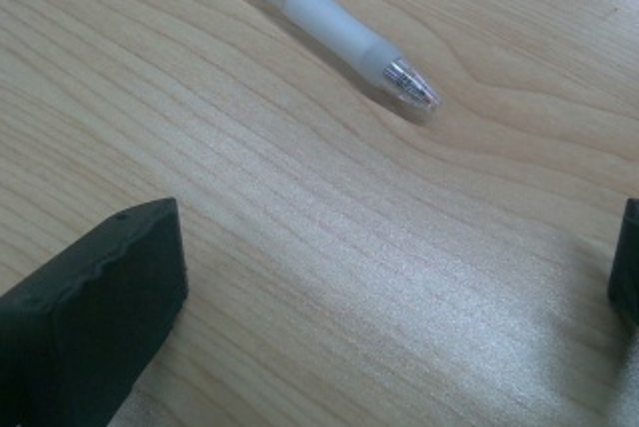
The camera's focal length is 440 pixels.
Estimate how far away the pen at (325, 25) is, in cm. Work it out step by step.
True span ~ 1.1 cm
Edge pixels: (315, 38), (340, 7)
Span in the image = sqrt((340 - 315)**2 + (38 - 7)**2) = 40 px
Depth = focal length * true span / span in the image = 440 * 1.1 / 40 = 12.1 cm
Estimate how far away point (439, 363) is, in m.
0.093
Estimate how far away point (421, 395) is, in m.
0.090
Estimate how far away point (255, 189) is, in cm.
10.9
